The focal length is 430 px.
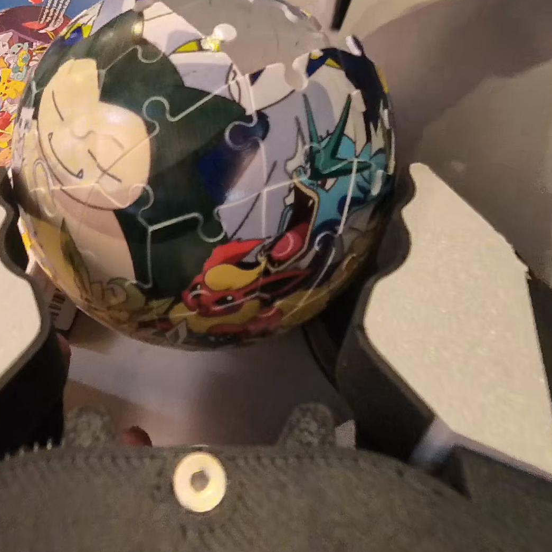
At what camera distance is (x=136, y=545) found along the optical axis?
4.9 centimetres

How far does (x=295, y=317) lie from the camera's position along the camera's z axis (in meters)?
0.13

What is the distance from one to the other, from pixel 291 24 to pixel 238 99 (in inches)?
1.06

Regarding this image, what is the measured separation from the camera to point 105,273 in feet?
0.34

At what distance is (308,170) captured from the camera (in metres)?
0.10

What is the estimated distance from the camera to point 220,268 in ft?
0.33

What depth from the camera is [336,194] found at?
0.11m

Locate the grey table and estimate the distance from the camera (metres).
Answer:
(519, 119), 0.207 metres

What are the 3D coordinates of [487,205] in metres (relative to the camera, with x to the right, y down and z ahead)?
(0.089, -0.034, 0.200)

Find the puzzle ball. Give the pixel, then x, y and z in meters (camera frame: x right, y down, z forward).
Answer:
(206, 163), at (-0.016, -0.025, 0.090)

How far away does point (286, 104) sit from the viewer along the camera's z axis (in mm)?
93

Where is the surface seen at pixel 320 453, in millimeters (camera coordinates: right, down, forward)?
(4, 20, 59)

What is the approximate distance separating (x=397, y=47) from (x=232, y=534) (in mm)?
243

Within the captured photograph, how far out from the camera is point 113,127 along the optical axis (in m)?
0.09
